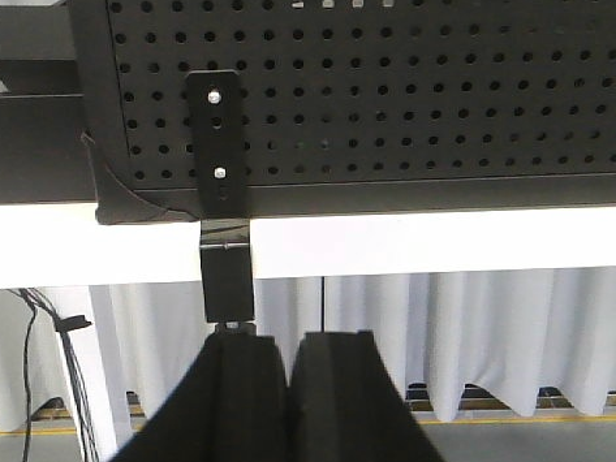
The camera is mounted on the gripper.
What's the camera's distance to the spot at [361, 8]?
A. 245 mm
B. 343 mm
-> B
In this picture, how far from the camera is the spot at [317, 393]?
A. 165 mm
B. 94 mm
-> B
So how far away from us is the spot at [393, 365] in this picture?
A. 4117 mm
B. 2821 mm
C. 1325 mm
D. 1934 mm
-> C
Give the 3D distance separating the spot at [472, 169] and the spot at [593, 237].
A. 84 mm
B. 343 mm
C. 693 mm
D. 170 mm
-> A
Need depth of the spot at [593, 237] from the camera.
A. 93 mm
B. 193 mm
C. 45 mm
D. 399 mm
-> D
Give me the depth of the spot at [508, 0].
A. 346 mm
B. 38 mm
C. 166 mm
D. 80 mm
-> A
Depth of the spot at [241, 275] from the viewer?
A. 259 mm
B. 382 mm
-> B
